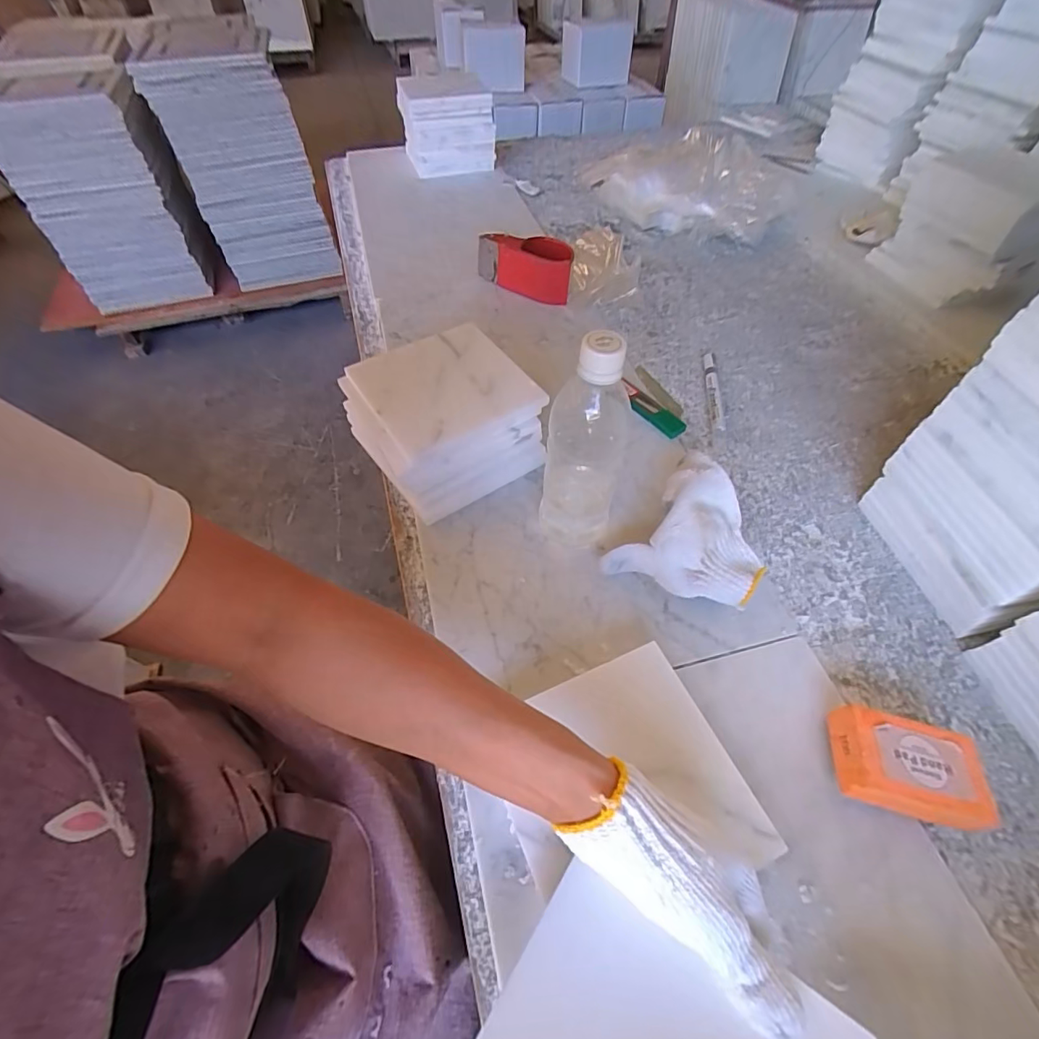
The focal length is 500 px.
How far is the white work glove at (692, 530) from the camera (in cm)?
44.8
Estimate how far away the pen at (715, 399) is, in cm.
62.6
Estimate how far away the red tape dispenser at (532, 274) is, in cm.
74.5
